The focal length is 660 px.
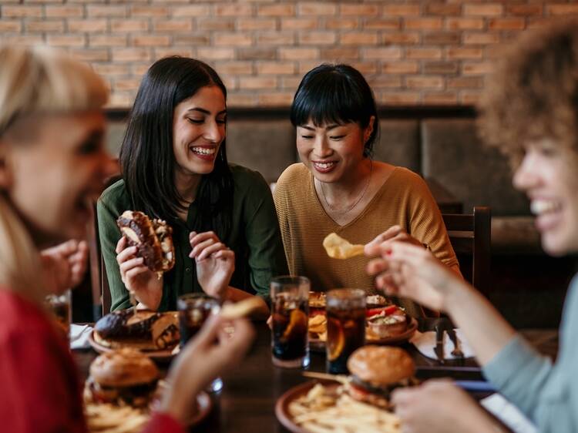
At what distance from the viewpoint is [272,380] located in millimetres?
1381

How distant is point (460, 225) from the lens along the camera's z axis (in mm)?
2275

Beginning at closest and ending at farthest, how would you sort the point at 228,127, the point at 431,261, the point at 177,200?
the point at 431,261
the point at 177,200
the point at 228,127

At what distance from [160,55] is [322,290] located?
9.56 feet

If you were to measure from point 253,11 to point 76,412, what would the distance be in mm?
4130

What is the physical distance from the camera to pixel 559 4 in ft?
15.7

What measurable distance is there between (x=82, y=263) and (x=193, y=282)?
0.66 metres

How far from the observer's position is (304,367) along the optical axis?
1.45 m

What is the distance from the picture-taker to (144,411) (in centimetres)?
119

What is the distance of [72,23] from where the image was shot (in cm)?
468

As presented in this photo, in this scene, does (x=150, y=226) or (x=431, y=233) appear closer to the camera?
(x=150, y=226)

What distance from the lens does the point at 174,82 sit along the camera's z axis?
6.89 feet

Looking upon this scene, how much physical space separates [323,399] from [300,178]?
1.41m

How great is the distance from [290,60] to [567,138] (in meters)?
3.91

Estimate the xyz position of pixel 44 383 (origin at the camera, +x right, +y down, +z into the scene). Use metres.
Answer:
(-0.31, 0.21, 0.84)

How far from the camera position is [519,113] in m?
1.05

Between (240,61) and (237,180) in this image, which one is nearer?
(237,180)

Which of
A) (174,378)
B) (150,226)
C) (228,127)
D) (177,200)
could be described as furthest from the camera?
(228,127)

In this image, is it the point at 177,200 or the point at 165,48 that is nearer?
the point at 177,200

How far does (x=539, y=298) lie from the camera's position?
4.25 meters

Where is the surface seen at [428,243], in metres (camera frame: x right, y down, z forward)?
(0.48, 0.09, 2.26)

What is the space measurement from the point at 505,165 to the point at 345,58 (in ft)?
4.49

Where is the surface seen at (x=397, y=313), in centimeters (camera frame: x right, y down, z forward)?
(28, 25, 169)
